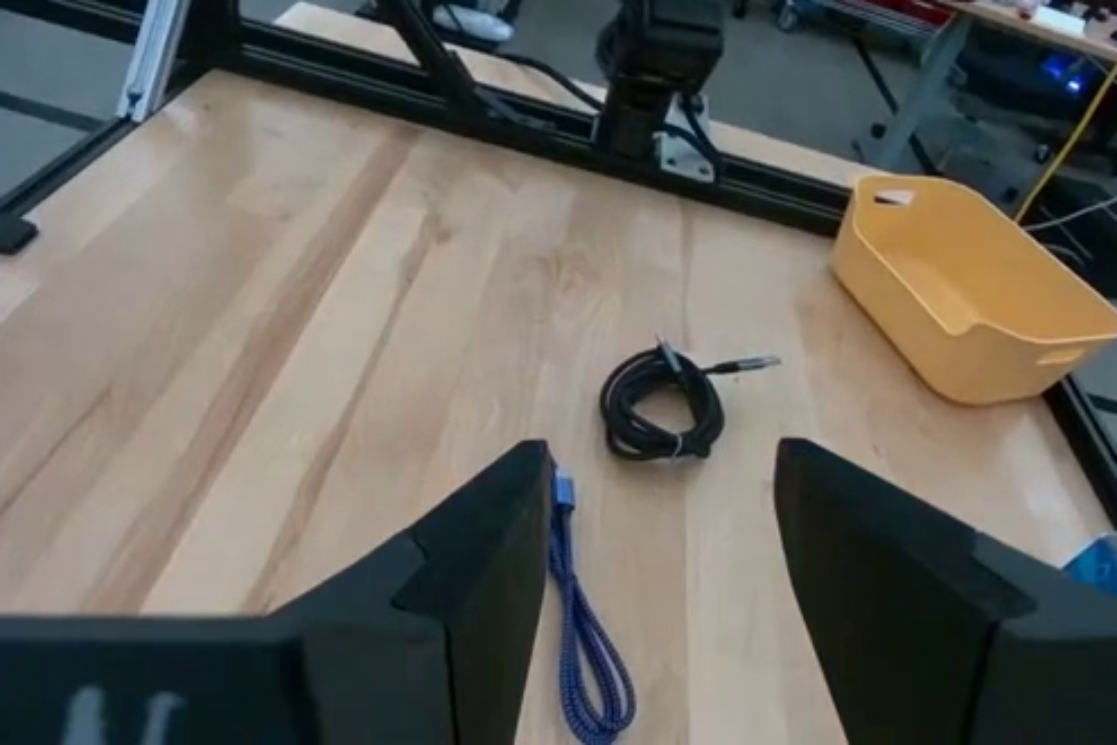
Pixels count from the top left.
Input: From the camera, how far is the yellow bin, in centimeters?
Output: 62.4
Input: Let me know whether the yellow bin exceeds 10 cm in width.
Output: Yes.
